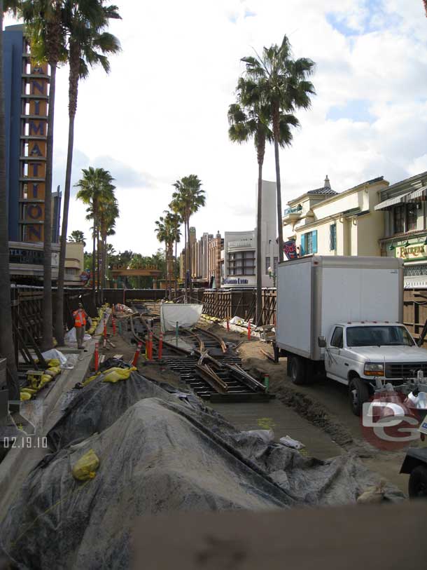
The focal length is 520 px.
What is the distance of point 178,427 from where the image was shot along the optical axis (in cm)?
518

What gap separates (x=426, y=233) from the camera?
82.1ft

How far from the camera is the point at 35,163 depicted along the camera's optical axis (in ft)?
127

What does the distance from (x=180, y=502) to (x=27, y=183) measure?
38723 millimetres

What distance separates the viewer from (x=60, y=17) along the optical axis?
61.9ft

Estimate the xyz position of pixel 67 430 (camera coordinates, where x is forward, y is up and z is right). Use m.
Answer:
(7.86, -2.21, -2.23)

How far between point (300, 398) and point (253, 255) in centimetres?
5651

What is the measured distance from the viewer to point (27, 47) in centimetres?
3969

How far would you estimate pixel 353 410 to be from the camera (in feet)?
35.9

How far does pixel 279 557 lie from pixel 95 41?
908 inches

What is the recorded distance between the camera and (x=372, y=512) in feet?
5.43

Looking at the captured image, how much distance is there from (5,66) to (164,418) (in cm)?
3841

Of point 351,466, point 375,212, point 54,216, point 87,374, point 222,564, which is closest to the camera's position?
point 222,564

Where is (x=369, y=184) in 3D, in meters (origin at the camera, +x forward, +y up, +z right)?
(29.89, 5.85, 9.08)

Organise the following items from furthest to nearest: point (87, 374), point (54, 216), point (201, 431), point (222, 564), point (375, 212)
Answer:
1. point (54, 216)
2. point (375, 212)
3. point (87, 374)
4. point (201, 431)
5. point (222, 564)

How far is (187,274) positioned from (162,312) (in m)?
32.8

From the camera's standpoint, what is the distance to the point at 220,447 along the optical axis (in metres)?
5.24

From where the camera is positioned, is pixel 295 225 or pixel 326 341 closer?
pixel 326 341

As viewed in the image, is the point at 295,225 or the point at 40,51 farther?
the point at 295,225

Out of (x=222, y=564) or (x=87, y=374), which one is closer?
(x=222, y=564)

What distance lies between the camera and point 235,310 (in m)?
39.6

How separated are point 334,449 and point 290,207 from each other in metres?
36.1

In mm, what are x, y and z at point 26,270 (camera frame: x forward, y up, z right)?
(34906, 996, -12690)
